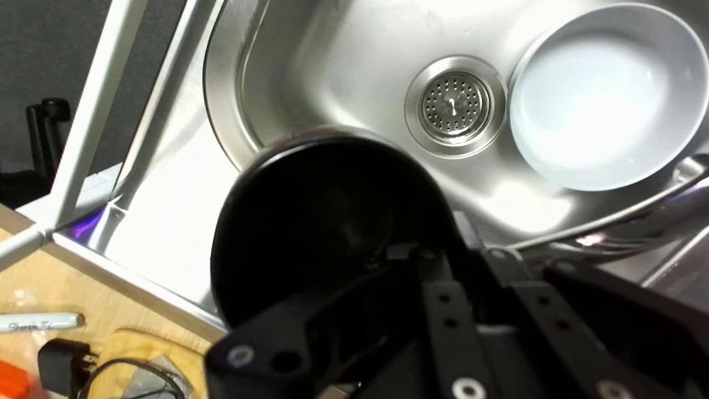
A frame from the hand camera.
Query: Could you check which is nearer to the camera, the point at (x=625, y=374) or the point at (x=485, y=102)?
Result: The point at (x=625, y=374)
Query: How far is the point at (x=339, y=93) from where the picture was taken (inches)?
Result: 18.4 inches
Query: camera to the point at (x=653, y=263) distance pls
Answer in inches.
Result: 18.7 inches
Query: Could you check if the point at (x=581, y=158) is closer to the camera than 10 inches?
Result: No
Query: How far is it from the point at (x=436, y=26) over to the point at (x=339, y=93) (inches)?
Result: 5.0 inches
Query: At what distance from the camera does the point at (x=90, y=318) appear (inches)?
Result: 17.9 inches
Query: How far away from the viewer does the point at (x=436, y=26) sit (inches)?
Result: 17.3 inches
